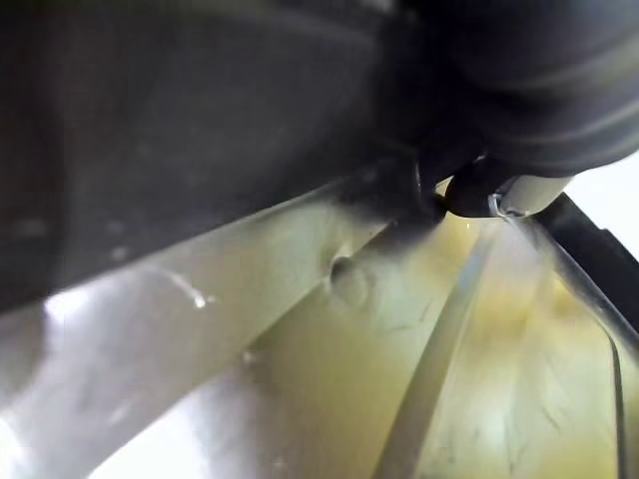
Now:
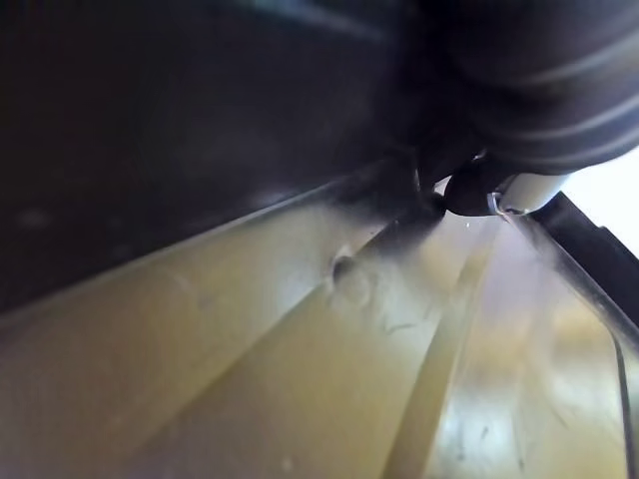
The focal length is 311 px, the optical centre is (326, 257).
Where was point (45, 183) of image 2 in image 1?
on the gripper
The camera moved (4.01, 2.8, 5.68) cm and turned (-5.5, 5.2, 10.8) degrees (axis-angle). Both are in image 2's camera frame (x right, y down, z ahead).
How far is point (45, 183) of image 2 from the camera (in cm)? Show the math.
Match in image 1: it moves with the camera, so can't triangulate
Estimated depth ≈ 6.0 cm
